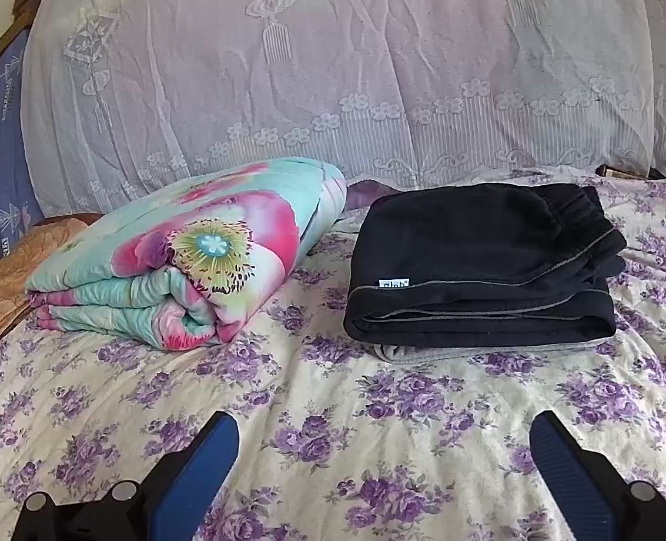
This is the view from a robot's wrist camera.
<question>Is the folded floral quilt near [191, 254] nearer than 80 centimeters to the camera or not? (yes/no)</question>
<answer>Yes.</answer>
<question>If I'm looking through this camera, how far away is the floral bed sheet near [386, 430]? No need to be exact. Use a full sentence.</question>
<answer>From the lens, the floral bed sheet near [386, 430] is about 23 centimeters away.</answer>
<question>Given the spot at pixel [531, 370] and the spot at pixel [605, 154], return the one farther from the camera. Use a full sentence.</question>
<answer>Between the spot at pixel [531, 370] and the spot at pixel [605, 154], the one lying at greater depth is the spot at pixel [605, 154].</answer>
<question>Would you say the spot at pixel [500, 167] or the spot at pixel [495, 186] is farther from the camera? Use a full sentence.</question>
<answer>In terms of distance to the camera, between the spot at pixel [500, 167] and the spot at pixel [495, 186] the larger belongs to the spot at pixel [500, 167].</answer>
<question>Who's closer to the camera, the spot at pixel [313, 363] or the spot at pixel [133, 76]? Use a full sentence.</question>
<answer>For the spot at pixel [313, 363] versus the spot at pixel [133, 76], closer to the camera is the spot at pixel [313, 363].</answer>
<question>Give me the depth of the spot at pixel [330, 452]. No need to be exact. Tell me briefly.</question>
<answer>The depth of the spot at pixel [330, 452] is 22 centimeters.</answer>
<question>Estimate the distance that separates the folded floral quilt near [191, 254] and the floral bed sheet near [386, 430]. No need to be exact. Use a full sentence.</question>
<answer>The folded floral quilt near [191, 254] and the floral bed sheet near [386, 430] sit about 23 centimeters from each other.</answer>
